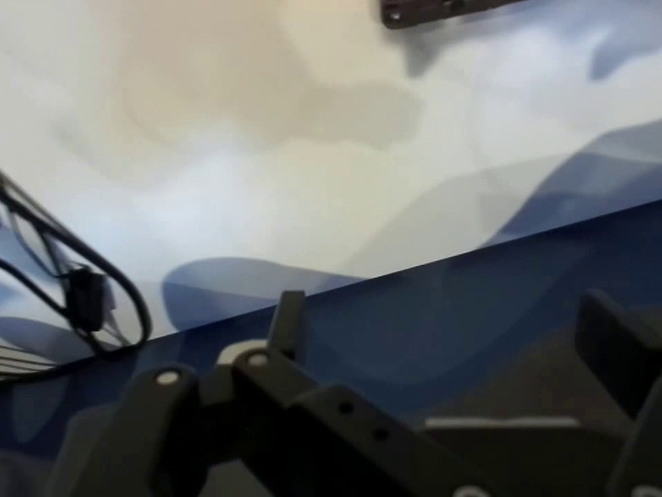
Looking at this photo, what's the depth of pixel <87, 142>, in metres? 0.335 m, roughly.
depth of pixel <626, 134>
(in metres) 0.299 m.
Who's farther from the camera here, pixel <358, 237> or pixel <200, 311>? That's pixel <200, 311>.
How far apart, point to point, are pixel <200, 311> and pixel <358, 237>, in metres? approx 0.206 m
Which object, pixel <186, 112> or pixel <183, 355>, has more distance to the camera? The more distant is pixel <183, 355>.
